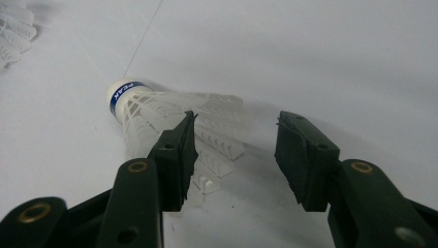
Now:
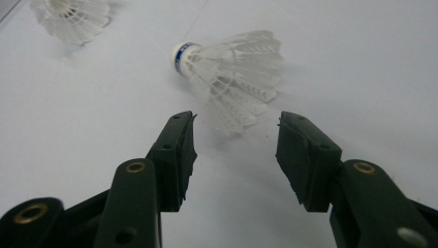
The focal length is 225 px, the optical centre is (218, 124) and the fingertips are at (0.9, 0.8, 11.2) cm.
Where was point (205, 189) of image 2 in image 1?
out of view
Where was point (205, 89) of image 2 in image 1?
[146, 139]
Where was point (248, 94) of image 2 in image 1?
[210, 147]
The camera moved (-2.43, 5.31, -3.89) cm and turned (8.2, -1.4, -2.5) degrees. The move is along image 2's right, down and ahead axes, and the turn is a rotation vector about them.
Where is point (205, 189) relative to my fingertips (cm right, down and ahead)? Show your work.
In image 1: out of view, so can't triangulate
Estimated depth ≈ 14.5 cm
Right of the camera = (x - centre x) * depth / focal length = (205 - 218) * 14.5 / 225 = -0.8 cm
Down from the camera = (y - centre y) * depth / focal length = (189 - 124) * 14.5 / 225 = 4.2 cm
From the fingertips = (right, down, depth) - fingertips = (-0.8, 4.2, 14.5) - (0.9, 0.8, 11.2) = (-1.7, 3.4, 3.3) cm
Between the fingers? no
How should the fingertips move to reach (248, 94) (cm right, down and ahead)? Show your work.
In image 1: (210, 147)
Lens distortion: small
Without the rotation = (210, 147) rotated by (-8.2, 1.4, 2.5) degrees = (214, 180)
Parallax in y = 180 - 94 = 86 px
Pixels from centre = 180 - 124 = 56 px
Depth = (focal length * move down - pixels from centre * move ahead) / parallax = (225 * 5.31 - 56 * (-3.89)) / 86 = (1194.75 - (-217.84)) / 86 = 1412.59 / 86 = 16.4 cm
Right of the camera = (x - centre x) * depth / focal length = (248 - 218) * 16.4 / 225 = 2.2 cm
Down from the camera = (y - centre y) * depth / focal length = (94 - 124) * 16.4 / 225 = -2.2 cm
From the fingertips = (right, down, depth) - fingertips = (2.2, -2.2, 16.4) - (0.9, 0.8, 11.2) = (1.3, -3.0, 5.2) cm
Between the fingers? no
